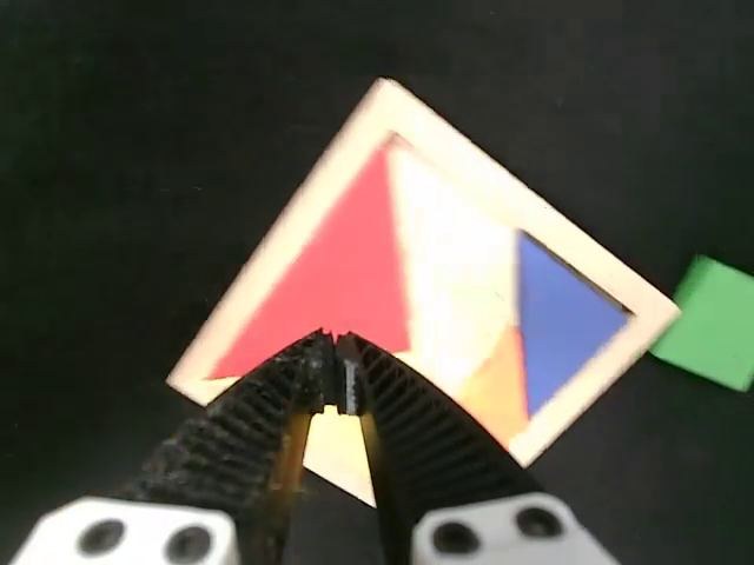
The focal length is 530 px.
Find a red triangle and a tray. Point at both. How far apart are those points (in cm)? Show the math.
Red triangle: at (336, 284), depth ~ 17.5 cm
Tray: at (291, 252), depth ~ 17.3 cm
Offset across the image ~ 1.8 cm
Depth offset = 17.5 - 17.3 = 0.2 cm
Straight-line distance = sqrt(offset across the image**2 + depth offset**2) = sqrt(1.8**2 + 0.2**2) = 1.8 cm
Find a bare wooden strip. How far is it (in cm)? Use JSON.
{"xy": [566, 234], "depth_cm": 16.9}
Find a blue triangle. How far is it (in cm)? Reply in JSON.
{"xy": [560, 319], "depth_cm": 18.1}
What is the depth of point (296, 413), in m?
0.10
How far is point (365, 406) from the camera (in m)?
0.11
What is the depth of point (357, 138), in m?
0.16
